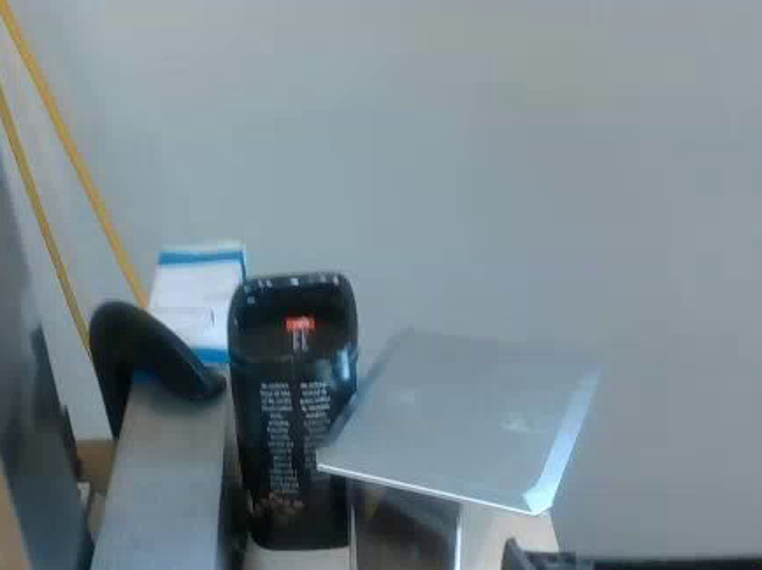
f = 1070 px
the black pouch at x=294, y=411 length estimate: 19.0 cm
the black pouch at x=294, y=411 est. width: 7.3 cm
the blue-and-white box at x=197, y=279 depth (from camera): 91.8 cm
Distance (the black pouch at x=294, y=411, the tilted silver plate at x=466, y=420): 10.7 cm
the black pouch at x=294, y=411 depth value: 67.9 cm
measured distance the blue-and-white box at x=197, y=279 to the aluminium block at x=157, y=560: 34.5 cm
